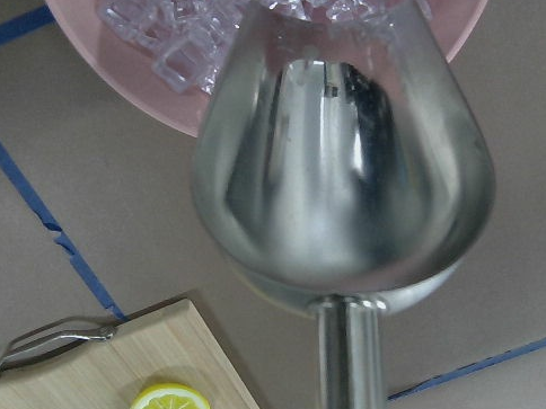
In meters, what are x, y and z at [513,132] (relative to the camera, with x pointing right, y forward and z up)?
(0.172, 0.365, 0.052)

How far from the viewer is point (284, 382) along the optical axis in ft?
1.507

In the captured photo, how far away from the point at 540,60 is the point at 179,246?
0.931ft

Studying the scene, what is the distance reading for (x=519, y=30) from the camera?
333 mm

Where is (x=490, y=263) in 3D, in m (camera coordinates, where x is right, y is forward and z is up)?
(0.178, 0.416, -0.048)

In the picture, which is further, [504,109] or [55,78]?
[504,109]

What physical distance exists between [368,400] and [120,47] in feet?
0.690

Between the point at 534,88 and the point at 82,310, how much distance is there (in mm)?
369

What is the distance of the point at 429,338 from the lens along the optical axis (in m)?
0.448

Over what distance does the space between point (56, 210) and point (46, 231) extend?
0.019 metres

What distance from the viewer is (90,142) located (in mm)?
351

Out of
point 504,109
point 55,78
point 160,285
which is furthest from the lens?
point 160,285

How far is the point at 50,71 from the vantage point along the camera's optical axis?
32.9 cm

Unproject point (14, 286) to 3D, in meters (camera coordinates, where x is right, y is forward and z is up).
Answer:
(-0.191, 0.397, -0.061)

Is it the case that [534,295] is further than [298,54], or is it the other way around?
[534,295]

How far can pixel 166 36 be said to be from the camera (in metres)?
0.269

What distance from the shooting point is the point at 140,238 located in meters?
0.385

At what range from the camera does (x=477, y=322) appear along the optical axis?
0.444 meters

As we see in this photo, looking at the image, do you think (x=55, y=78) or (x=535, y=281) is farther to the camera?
(x=535, y=281)

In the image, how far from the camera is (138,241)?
0.386 metres

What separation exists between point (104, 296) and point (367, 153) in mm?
329

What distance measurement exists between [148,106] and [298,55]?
0.119 metres

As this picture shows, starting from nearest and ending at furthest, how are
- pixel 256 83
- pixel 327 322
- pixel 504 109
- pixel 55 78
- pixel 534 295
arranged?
pixel 327 322 < pixel 256 83 < pixel 55 78 < pixel 504 109 < pixel 534 295
